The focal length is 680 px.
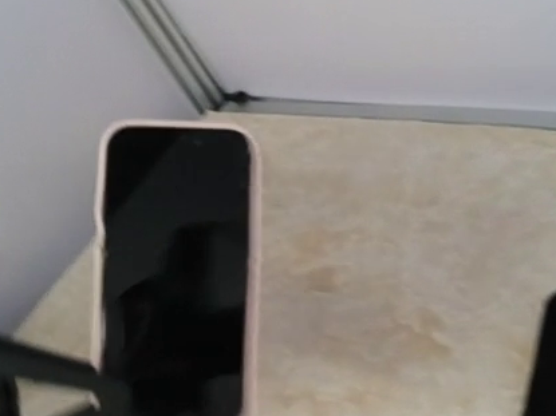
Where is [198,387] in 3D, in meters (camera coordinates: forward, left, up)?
(0.311, 0.037, -0.083)

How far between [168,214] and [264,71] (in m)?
0.508

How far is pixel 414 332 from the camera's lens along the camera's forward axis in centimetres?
46.2

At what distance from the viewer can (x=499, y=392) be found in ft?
1.302

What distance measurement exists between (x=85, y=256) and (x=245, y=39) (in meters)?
0.307

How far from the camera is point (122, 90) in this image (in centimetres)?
83.0

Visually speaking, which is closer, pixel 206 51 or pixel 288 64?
pixel 288 64

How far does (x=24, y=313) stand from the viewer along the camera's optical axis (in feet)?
2.527

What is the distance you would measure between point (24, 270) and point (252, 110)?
0.332 meters

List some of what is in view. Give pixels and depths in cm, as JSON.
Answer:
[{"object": "phone", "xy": [174, 274], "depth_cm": 32.1}]

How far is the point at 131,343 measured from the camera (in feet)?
1.034

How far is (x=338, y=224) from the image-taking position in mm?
583

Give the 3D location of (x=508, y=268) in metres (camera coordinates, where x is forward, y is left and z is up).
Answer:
(0.460, -0.161, -0.042)

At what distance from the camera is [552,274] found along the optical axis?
0.438 meters

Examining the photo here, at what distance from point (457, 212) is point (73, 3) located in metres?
0.512

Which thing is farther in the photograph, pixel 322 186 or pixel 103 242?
pixel 322 186

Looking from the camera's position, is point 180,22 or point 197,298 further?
point 180,22

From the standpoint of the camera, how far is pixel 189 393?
1.020 feet
